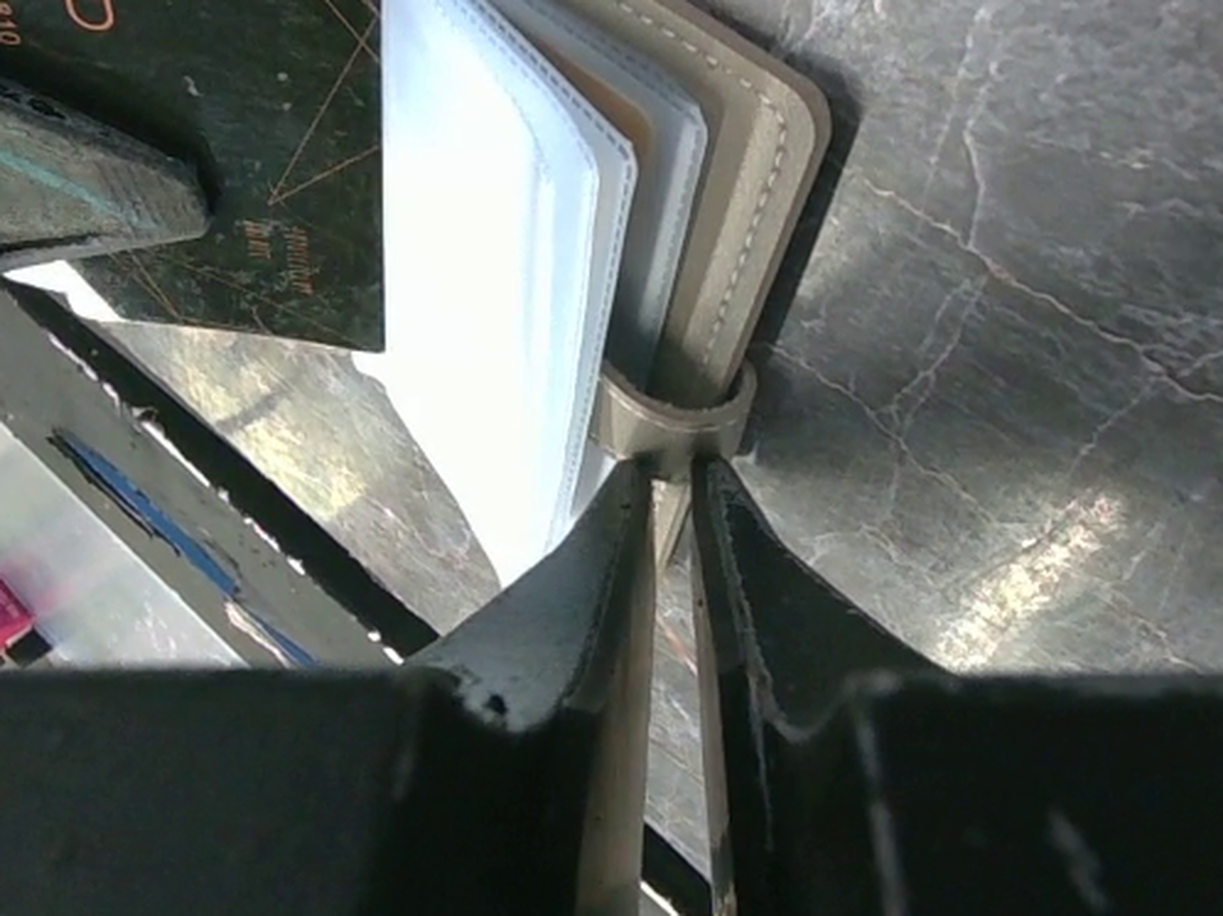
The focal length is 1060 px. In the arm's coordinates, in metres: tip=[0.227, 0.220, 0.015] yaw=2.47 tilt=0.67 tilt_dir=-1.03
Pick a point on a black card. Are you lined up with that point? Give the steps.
Black card: pixel (224, 72)
Going straight down, the gripper lands at: (711, 443)
Error right in the image ≈ -0.070 m
Error up in the image ≈ 0.046 m
Image right, in the arm's axes = (cos(yaw), sin(yaw)) = (cos(2.47), sin(2.47)) = (-0.783, 0.622)
Image up, in the arm's axes = (-sin(yaw), cos(yaw)) = (-0.622, -0.783)
Move = error right · image right + error up · image up = -0.070 · (-0.783, 0.622) + 0.046 · (-0.622, -0.783) = (0.026, -0.080) m
Goal = tip + move = (0.227, 0.220) + (0.026, -0.080) = (0.253, 0.140) m
Length of the move = √(0.026² + (-0.080)²) = 0.084 m
Lined up (within 0.02 m)? 0.084 ≥ 0.02, so no
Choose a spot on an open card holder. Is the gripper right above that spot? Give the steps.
Open card holder: pixel (777, 170)
Going straight down, the gripper lands at: (711, 443)
Error right in the image ≈ 0.012 m
Error up in the image ≈ 0.051 m
Image right, in the arm's axes = (cos(yaw), sin(yaw)) = (cos(2.47), sin(2.47)) = (-0.783, 0.622)
Image up, in the arm's axes = (-sin(yaw), cos(yaw)) = (-0.622, -0.783)
Move = error right · image right + error up · image up = 0.012 · (-0.783, 0.622) + 0.051 · (-0.622, -0.783) = (-0.041, -0.032) m
Goal = tip + move = (0.227, 0.220) + (-0.041, -0.032) = (0.186, 0.188) m
Length of the move = √((-0.041)² + (-0.032)²) = 0.052 m
Lined up (within 0.02 m)? 0.052 ≥ 0.02, so no
